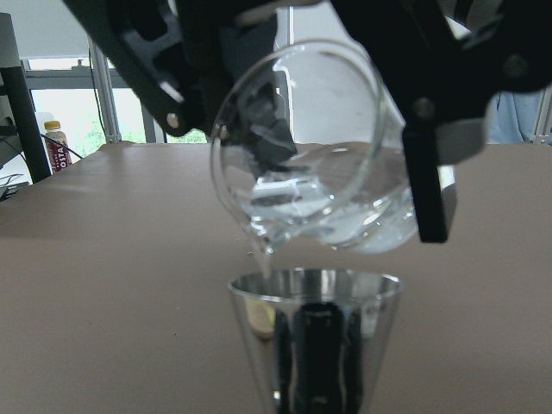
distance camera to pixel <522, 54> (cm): 8.0
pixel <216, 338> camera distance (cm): 39.8
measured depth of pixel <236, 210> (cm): 12.1
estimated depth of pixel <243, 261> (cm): 53.3
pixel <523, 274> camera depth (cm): 49.3
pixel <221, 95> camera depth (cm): 12.3
